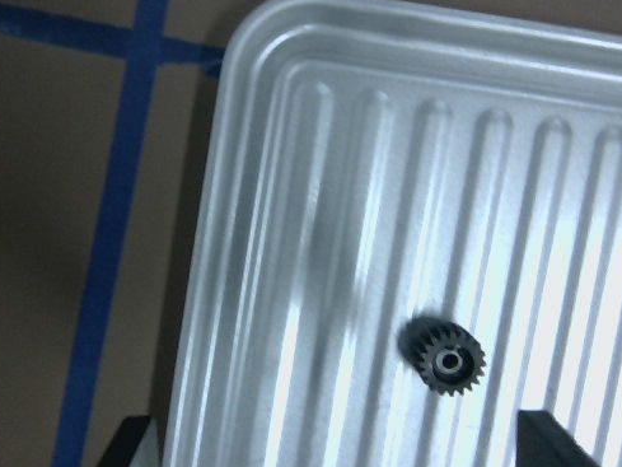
**Distance, point 223,466 to point 531,388?
A: 238 mm
B: 108 mm**
B

**I'd like the distance from the camera to point 341,243.
A: 198 mm
B: 93 mm**
A

**Is distance camera to point 531,388 smaller than 83 mm?
A: No
B: Yes**
A

**I'd like the distance from the camera to point 18,274.
A: 127 mm
B: 192 mm**
B

**Less than 350 mm between the lens and point 401,308?
A: No
B: Yes**
B

